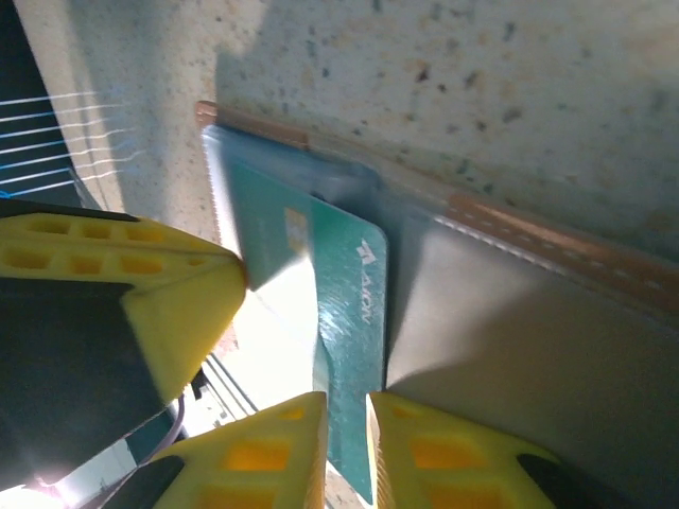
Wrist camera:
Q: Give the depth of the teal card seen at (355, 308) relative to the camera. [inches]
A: 3.5 inches.
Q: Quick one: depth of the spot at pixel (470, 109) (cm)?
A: 6.3 centimetres.
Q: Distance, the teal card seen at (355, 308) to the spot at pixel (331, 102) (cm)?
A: 4.4 centimetres.
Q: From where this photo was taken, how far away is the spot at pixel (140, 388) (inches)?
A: 4.0 inches.
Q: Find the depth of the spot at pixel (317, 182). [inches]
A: 3.4 inches.
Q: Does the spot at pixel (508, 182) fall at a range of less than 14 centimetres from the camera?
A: Yep.
